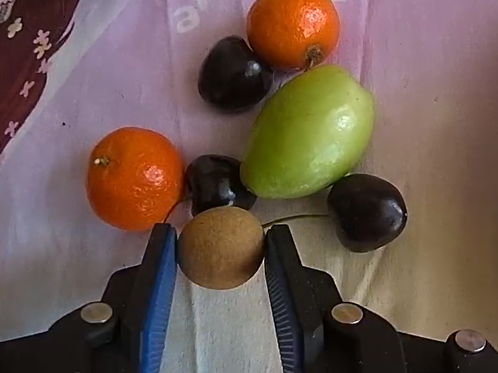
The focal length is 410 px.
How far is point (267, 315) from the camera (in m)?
0.142
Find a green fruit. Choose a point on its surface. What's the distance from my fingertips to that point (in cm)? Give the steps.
Where the fingertips would meet: pixel (219, 240), depth ≈ 12.9 cm
Green fruit: pixel (310, 134), depth ≈ 13.1 cm
Ahead = object depth - fingertip depth = 13.1 - 12.9 = 0.2 cm
Right of the fingertips ≈ 3.0 cm
Down from the fingertips ≈ -3.4 cm
Straight-line distance = √(ahead² + right² + down²) = √(0.2² + 3.0² + (-3.4)²) = 4.5 cm
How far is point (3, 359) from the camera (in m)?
0.066
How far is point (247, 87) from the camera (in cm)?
16.0
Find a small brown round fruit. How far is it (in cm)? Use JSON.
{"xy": [221, 246], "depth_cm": 11.2}
